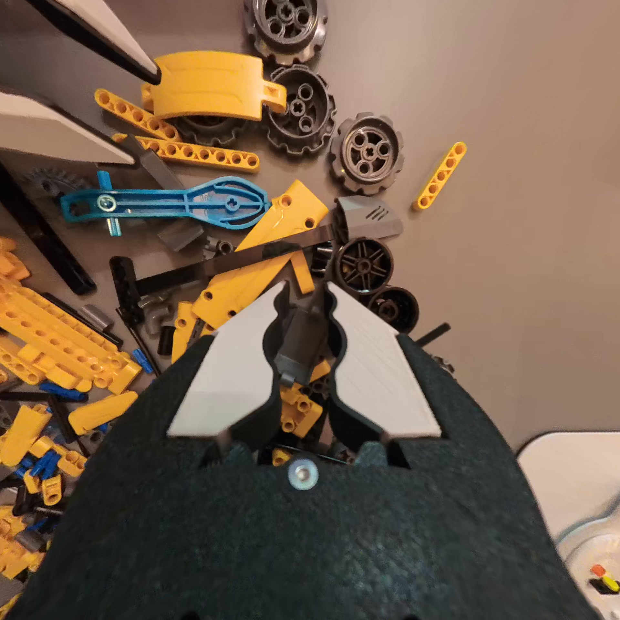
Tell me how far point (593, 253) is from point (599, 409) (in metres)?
0.115

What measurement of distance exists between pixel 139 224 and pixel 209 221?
45mm

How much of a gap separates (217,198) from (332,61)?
0.094 metres

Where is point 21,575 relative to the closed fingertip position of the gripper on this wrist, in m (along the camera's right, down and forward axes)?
(-0.193, 0.191, 0.021)

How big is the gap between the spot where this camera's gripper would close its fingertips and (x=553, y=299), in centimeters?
16.2

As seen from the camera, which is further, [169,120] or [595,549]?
[595,549]

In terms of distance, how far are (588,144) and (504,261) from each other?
0.265 feet

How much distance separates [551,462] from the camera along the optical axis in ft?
0.625

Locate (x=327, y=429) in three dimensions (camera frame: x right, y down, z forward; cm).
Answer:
(1.1, 7.4, 16.0)

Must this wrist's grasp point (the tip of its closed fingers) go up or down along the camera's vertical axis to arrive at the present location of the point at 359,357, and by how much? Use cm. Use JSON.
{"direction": "down", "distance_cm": 3.0}

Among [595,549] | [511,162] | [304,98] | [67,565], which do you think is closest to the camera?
[67,565]

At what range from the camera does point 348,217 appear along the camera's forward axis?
13.5 cm

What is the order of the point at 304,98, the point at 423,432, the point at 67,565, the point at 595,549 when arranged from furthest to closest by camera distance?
the point at 595,549 → the point at 304,98 → the point at 423,432 → the point at 67,565

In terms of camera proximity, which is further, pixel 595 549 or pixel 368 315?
pixel 595 549

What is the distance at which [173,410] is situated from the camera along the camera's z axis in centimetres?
6.9

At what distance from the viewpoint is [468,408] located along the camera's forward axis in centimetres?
7.0

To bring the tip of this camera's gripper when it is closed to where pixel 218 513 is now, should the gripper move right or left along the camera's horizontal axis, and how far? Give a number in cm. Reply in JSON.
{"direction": "left", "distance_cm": 1.6}

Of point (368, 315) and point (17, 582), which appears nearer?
point (368, 315)

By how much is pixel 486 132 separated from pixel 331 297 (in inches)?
5.33

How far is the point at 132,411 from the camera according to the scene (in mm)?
68

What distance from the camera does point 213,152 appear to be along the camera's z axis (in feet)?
0.447

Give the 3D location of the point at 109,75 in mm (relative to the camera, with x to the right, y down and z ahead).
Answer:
(-100, -117, 130)

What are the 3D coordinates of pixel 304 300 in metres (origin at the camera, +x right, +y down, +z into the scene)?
(-0.003, -0.006, 0.157)

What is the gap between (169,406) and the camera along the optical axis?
0.228ft

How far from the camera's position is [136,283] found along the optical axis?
0.132 m

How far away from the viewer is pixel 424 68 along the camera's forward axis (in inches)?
5.53

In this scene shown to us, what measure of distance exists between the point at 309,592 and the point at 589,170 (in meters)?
0.242
